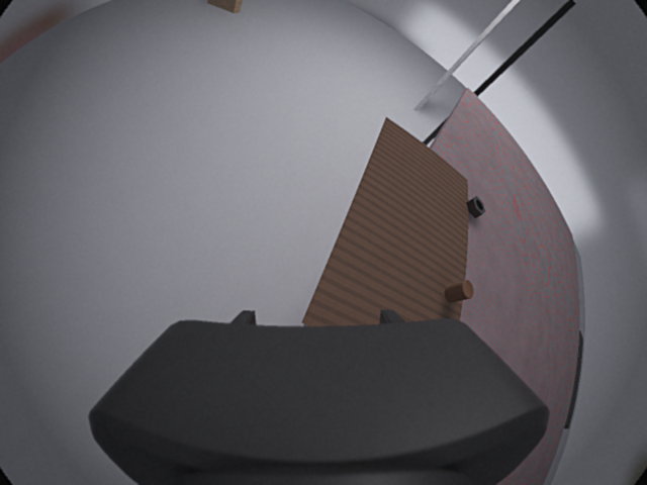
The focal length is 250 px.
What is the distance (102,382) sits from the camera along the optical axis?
20.34 inches

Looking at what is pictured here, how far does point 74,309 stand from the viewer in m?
0.55

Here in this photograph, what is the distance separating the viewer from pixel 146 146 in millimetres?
878

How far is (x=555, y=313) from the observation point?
1.662 ft

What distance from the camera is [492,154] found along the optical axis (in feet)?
2.09

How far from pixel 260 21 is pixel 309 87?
124.1 cm

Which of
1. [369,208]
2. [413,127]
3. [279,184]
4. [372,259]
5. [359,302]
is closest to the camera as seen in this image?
[359,302]

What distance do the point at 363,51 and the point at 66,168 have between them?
273.2cm

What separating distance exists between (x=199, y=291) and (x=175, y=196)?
407mm

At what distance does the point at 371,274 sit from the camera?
0.975 feet

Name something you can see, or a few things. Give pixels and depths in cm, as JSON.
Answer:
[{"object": "nut", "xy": [473, 207], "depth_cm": 42.4}, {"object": "cylinder", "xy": [459, 291], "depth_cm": 30.6}]

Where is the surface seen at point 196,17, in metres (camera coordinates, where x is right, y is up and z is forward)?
(-1.199, 2.126, 1.389)

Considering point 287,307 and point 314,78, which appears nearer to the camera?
point 287,307

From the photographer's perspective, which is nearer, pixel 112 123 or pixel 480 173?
pixel 480 173

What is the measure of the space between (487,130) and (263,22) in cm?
228.7

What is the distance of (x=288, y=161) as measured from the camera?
44.53 inches

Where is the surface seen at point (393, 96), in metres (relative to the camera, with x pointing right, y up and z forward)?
(0.606, 1.261, 1.798)

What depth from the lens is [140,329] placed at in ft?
2.15
